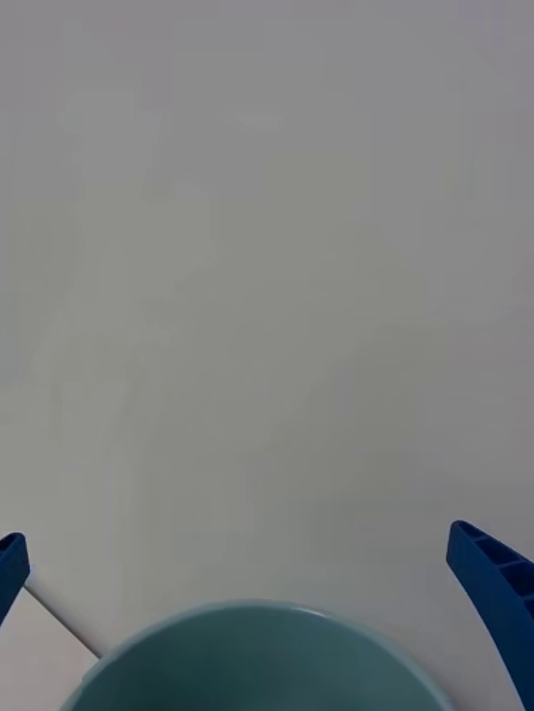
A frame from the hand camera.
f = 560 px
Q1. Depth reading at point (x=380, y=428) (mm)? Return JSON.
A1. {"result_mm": 243}

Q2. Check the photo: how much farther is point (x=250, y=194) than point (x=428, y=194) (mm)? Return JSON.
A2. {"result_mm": 56}

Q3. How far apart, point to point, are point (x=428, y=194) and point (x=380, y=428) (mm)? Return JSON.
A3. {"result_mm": 96}

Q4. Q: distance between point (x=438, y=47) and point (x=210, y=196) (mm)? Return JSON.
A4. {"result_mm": 124}

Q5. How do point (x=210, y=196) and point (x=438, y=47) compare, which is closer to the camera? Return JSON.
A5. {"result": "point (x=438, y=47)"}

